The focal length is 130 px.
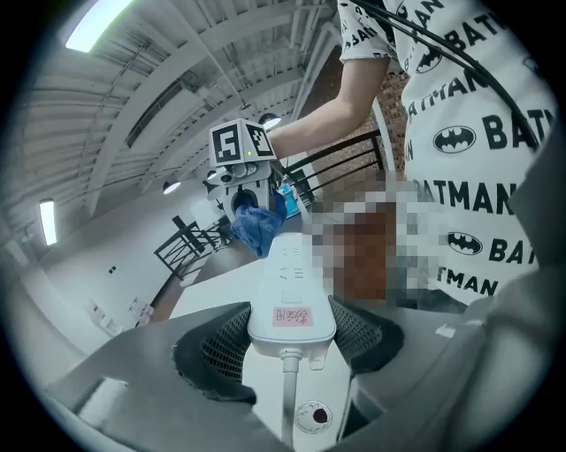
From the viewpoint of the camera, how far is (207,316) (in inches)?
2.63

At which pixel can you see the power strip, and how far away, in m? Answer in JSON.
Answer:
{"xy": [287, 264], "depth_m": 0.135}

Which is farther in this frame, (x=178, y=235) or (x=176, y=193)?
(x=176, y=193)

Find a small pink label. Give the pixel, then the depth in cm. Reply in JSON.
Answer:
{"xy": [293, 317], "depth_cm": 8.8}

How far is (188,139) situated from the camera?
2.416 m

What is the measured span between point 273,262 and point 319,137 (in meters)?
0.251

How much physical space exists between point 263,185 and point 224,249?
0.806 m

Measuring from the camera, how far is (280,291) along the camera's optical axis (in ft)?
0.353

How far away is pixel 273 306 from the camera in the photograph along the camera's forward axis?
9.7 cm

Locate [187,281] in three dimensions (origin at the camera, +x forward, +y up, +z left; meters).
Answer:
(2.083, -1.006, 1.855)

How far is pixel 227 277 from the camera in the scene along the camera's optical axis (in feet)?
1.854

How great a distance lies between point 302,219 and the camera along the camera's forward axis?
0.689m

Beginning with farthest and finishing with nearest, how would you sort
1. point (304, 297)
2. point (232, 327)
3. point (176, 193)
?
point (176, 193)
point (304, 297)
point (232, 327)

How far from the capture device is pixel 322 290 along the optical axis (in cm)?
10.6

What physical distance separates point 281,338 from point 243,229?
0.152 metres

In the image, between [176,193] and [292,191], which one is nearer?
[292,191]

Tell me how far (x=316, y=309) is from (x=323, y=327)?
0.016 m

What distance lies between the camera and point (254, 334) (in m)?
0.076

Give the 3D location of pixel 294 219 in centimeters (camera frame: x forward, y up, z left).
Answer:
(74.2, 4.9, -4.3)
